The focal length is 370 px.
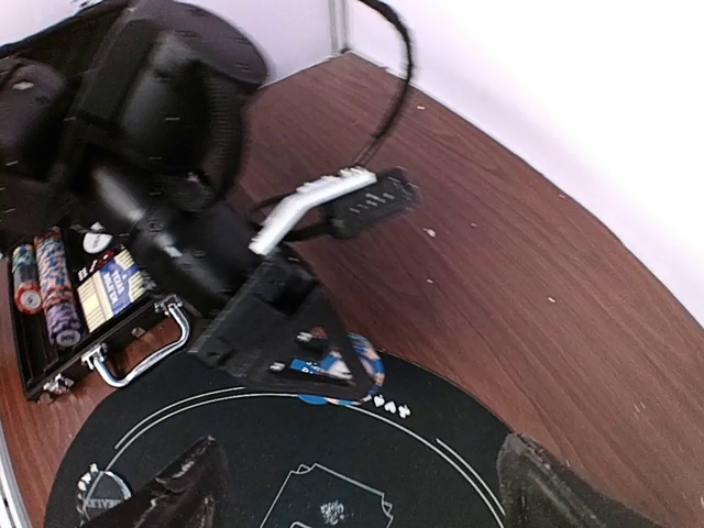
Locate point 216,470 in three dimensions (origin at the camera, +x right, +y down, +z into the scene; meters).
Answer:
(-0.039, 0.058, 0.087)

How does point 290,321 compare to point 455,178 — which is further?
point 455,178

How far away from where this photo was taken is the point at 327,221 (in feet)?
0.685

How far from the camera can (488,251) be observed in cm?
35.8

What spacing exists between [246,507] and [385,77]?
569 millimetres

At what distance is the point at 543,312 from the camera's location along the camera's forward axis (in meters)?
0.321

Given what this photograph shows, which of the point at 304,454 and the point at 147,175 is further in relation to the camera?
the point at 304,454

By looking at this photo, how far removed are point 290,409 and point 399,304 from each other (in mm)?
132

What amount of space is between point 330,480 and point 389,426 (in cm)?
6.3

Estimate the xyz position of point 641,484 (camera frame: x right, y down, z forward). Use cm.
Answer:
(25.7, 20.1, 22.5)

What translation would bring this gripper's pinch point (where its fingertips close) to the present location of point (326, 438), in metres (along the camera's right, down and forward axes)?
(-0.026, 0.084, 0.178)

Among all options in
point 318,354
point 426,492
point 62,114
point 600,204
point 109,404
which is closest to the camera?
point 62,114

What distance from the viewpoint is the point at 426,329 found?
31.8cm

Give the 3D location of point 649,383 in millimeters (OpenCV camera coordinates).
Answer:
(287, 120, 274)

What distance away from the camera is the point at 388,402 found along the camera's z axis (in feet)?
0.930

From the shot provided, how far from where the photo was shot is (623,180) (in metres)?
0.334

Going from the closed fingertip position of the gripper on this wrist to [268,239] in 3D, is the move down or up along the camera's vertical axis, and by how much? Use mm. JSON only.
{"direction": "up", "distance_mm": 66}

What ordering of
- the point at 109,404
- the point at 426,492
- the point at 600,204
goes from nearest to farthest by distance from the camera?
the point at 426,492, the point at 109,404, the point at 600,204

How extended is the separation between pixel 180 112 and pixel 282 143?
336 millimetres

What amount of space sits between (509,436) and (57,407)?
0.428 metres

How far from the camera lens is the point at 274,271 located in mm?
169

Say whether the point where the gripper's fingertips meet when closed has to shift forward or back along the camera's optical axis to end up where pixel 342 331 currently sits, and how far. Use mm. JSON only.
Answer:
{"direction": "forward", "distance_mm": 104}

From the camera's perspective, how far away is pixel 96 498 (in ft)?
0.745

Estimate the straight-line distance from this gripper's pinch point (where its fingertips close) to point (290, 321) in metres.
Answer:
0.090

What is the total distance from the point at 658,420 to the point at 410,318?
27.2 centimetres

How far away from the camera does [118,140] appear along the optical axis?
13.3cm

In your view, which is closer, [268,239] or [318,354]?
[268,239]
